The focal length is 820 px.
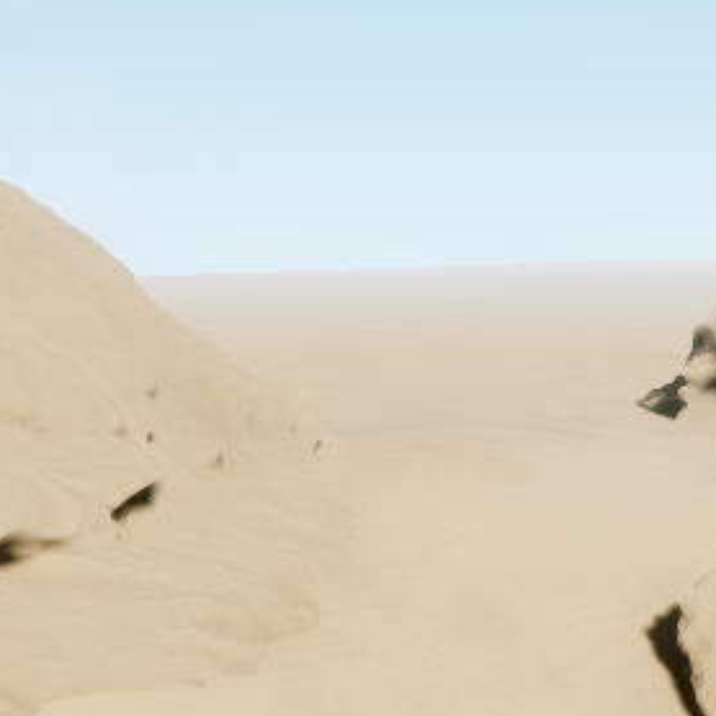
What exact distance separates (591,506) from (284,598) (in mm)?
19730

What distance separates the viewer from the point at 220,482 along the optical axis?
35.6 metres

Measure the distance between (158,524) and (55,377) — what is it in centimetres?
623

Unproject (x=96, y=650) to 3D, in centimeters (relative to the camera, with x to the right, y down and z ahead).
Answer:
(-725, 847, 2488)

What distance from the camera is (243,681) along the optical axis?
88.5 ft

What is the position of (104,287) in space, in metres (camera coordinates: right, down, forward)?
(-10.38, -2.88, 37.21)

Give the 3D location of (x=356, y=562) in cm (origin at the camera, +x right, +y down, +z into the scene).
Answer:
(18, 875, 3503)

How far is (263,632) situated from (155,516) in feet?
18.5

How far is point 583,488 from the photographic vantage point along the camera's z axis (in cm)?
4553

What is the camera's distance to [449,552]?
36459 millimetres

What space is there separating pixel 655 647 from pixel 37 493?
23073 mm

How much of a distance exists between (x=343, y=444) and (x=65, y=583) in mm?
23627

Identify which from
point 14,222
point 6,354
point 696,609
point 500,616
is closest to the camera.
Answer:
point 6,354

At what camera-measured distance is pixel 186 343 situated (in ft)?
131

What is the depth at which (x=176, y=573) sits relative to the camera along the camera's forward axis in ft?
94.1

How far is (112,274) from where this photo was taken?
38.8 m

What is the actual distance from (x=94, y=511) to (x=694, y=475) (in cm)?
4121

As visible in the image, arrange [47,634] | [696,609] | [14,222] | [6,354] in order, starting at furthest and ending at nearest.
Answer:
[14,222] > [696,609] > [6,354] > [47,634]

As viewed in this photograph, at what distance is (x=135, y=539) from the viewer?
29478mm

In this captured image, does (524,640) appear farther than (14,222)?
No

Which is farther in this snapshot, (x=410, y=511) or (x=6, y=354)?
(x=410, y=511)

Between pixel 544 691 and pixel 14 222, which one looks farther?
pixel 14 222

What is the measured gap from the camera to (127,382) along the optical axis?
3339 cm
